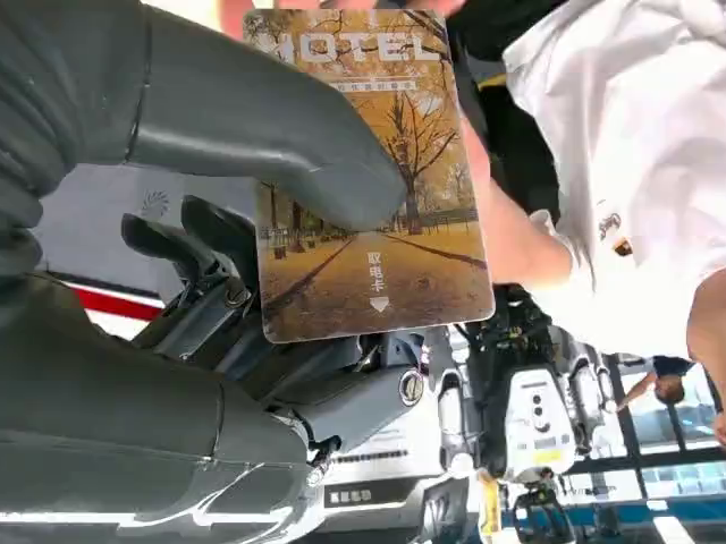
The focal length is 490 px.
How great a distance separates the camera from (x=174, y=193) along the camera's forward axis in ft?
4.791

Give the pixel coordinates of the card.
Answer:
(431, 258)

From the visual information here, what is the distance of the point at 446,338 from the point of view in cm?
190.9

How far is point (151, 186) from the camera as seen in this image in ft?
4.749

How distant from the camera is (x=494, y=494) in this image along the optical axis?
5.769 feet

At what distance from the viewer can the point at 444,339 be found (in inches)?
75.00
